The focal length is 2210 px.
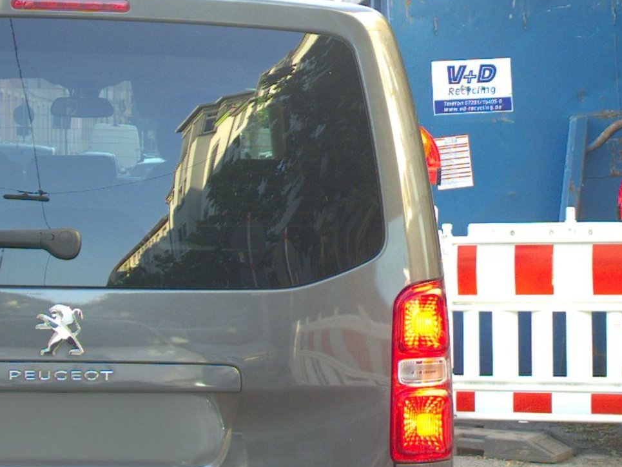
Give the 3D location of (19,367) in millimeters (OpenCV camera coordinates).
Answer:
(-630, 287, 4798)

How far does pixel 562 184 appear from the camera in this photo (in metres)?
12.3

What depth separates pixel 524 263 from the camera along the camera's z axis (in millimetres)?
11004

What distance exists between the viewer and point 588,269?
1091 cm

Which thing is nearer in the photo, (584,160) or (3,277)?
(3,277)

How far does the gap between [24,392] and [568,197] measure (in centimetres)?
767

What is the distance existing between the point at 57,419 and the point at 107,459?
0.47 feet

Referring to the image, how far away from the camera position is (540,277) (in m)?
11.0

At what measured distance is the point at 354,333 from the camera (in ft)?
16.1

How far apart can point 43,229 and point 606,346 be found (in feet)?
25.8

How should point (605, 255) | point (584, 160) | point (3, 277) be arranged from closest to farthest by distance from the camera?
point (3, 277), point (605, 255), point (584, 160)

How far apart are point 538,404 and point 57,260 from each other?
6480 mm

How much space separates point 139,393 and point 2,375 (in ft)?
0.97

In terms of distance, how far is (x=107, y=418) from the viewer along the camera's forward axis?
4.85 meters

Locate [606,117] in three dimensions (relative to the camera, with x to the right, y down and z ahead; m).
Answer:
(1.65, -0.64, 12.29)

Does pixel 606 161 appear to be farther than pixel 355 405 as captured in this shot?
Yes

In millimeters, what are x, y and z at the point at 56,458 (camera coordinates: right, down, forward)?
(-551, 485, 4813)

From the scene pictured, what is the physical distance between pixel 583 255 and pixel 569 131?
1.57m

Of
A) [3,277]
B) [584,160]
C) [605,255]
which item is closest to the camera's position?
[3,277]

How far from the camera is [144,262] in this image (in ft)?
16.0

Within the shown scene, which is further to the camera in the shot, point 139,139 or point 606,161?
point 606,161

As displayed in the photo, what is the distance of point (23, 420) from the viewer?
191 inches

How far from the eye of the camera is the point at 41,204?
4.87 meters
